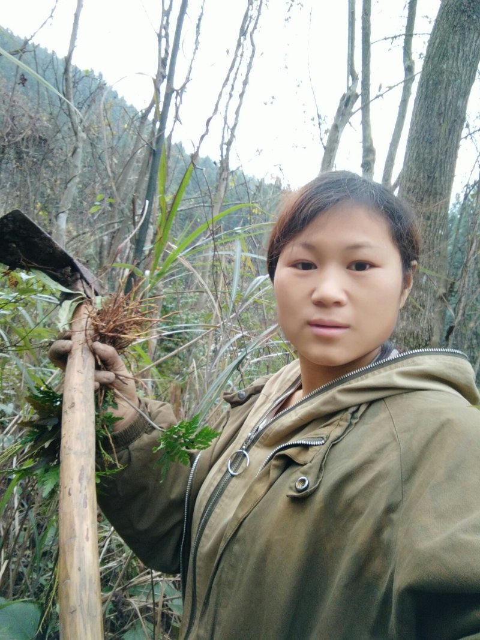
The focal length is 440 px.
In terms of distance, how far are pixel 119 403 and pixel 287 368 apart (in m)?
0.52

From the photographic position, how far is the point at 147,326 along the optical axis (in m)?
1.41

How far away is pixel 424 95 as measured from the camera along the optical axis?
2.98 m

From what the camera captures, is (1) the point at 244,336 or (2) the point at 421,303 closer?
(1) the point at 244,336

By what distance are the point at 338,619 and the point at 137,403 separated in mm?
793

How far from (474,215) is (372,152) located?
2.68 metres

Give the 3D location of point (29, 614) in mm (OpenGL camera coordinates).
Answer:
(-693, -971, -1460)

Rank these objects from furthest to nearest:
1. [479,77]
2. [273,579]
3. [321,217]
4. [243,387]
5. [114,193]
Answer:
[479,77] > [243,387] > [114,193] > [321,217] > [273,579]

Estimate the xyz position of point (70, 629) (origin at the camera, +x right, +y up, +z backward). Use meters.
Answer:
(-0.27, -0.49, -0.70)

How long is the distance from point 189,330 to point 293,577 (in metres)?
1.21

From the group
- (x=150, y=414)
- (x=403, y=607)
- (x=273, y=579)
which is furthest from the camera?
(x=150, y=414)

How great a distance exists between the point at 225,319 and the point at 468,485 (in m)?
1.62

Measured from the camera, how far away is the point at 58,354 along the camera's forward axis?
3.82 feet

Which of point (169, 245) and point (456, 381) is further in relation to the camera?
point (169, 245)

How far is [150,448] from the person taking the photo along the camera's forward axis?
1281mm

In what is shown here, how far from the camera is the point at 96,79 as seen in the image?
17.2 ft

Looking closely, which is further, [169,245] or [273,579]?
[169,245]

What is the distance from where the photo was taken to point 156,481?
129 centimetres

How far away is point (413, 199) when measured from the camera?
9.39ft

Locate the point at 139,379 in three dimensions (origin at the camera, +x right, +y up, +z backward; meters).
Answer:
(-0.29, -0.17, -1.26)

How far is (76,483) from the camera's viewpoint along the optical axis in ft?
2.84

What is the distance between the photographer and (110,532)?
190cm

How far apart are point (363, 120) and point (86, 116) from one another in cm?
350
